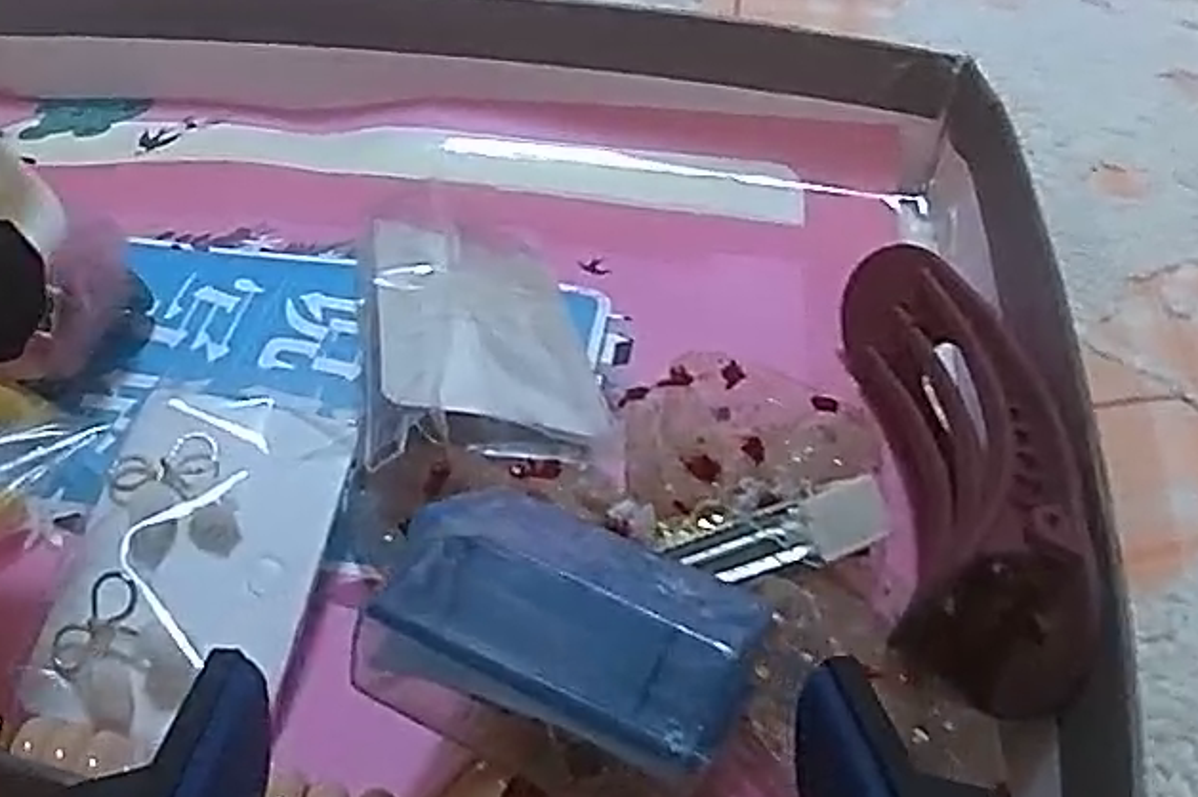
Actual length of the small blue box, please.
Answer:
4.4 cm
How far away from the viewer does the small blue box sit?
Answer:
13.2 cm
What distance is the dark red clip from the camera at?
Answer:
14.6 cm
